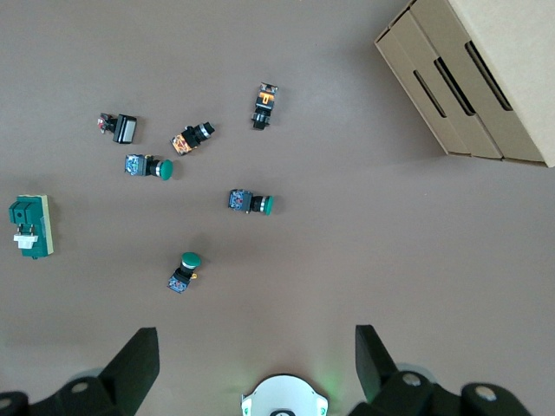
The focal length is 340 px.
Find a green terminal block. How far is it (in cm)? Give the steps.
Position in the image: (29, 214)
Endpoints: (27, 195), (34, 258)
Apparent span = √((34 - 27)² + (258 - 195)²) = 63 px
Real span ≈ 12.2 cm
Depth = focal length · real span / apparent span = 340 · 12.2 / 63 = 65.8 cm
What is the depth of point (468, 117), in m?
0.453
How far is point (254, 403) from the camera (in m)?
0.703
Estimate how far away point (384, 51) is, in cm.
56.7
